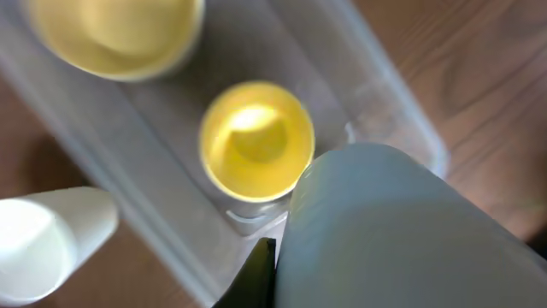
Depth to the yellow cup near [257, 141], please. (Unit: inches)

10.0 inches, roughly.

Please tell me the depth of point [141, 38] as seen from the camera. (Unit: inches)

Approximately 9.3 inches.

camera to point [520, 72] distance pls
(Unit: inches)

10.5 inches or so.

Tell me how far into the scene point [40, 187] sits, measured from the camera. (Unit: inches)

Close to 10.6 inches.

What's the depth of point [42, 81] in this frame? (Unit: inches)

It's 10.1 inches away.

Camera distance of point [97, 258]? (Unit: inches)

The depth is 10.9 inches.

